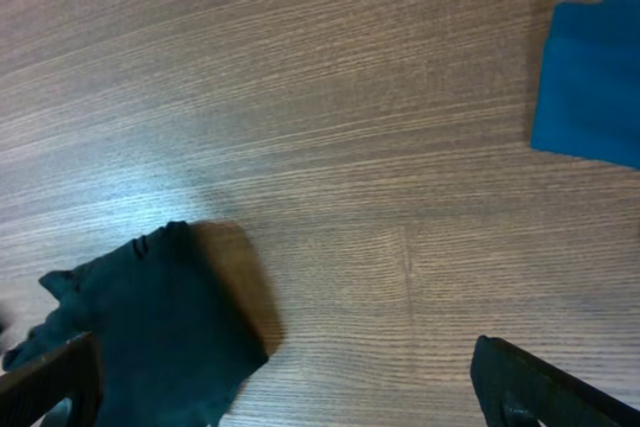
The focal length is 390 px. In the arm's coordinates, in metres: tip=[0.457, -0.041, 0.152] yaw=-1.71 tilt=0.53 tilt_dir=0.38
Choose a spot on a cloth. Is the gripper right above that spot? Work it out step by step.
Cloth: at (146, 295)
Going straight down, the gripper lands at: (365, 272)
Offset right in the picture ≈ -0.154 m
Offset up in the picture ≈ -0.022 m
Picture right, in the arm's axes = (cos(yaw), sin(yaw)) = (cos(-1.71), sin(-1.71)) = (-0.139, -0.990)
Picture up, in the arm's axes = (-sin(yaw), cos(yaw)) = (0.990, -0.139)
Move = offset right × picture right + offset up × picture up = -0.154 × (-0.139, -0.990) + (-0.022) × (0.990, -0.139) = (0.000, 0.156) m
New position = tip + move = (0.457, -0.041) + (0.000, 0.156) = (0.457, 0.115) m
Length of the move = √(0.000² + 0.156²) = 0.156 m
Lined up (within 0.02 m)? 0.156 ≥ 0.02, so no
